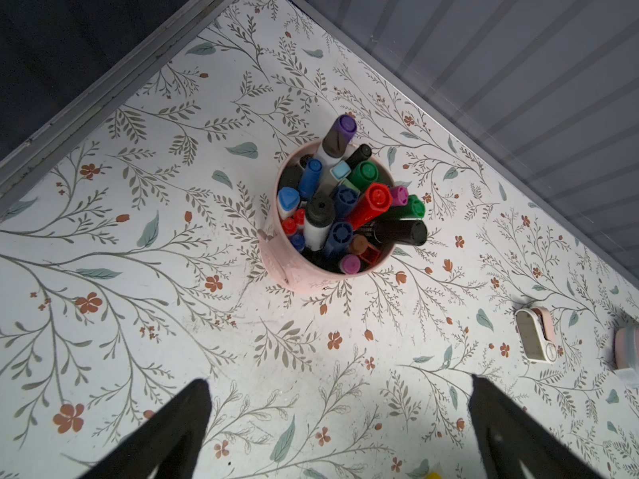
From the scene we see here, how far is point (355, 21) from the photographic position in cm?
38.9

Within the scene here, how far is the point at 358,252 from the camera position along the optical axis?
151 millimetres

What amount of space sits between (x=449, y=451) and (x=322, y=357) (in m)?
0.175

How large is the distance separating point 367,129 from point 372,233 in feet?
0.683

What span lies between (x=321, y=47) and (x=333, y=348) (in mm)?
357

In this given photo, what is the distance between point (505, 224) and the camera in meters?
0.387

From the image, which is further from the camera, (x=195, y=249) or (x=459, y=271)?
(x=459, y=271)

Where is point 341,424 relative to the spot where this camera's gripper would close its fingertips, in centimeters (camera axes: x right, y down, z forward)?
(1.5, 11.7, 16.3)

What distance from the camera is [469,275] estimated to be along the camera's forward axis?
1.134 ft

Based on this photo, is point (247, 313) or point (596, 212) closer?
point (247, 313)

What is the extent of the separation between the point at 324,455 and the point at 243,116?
1.089 ft

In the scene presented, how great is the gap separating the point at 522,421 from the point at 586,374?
18.51 inches

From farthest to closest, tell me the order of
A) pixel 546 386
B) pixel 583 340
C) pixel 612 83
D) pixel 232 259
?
pixel 583 340 > pixel 546 386 > pixel 612 83 > pixel 232 259

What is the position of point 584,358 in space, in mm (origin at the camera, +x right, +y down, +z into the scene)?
(396, 166, 372)

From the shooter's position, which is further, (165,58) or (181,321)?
(165,58)

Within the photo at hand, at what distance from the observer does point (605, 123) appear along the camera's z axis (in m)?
0.328

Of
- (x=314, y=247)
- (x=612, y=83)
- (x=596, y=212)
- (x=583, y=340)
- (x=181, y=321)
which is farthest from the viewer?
(x=596, y=212)

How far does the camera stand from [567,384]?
1.153 feet

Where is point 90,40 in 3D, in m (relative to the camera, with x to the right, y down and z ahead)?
(-0.230, -0.189, 0.288)

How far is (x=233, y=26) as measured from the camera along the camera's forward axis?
1.076ft

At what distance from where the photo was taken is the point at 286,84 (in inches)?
13.05

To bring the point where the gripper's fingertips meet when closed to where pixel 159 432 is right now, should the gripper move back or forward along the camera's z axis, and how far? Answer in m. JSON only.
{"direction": "back", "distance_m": 0.022}

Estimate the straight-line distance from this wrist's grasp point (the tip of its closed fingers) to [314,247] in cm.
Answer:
9.1

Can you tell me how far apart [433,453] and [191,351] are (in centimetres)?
26.3

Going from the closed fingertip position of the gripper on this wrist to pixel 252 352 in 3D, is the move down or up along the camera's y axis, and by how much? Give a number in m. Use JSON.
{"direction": "down", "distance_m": 0.047}

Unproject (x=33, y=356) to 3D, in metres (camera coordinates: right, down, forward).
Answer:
(-0.209, 0.080, 0.212)

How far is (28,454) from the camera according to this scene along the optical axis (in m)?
0.199
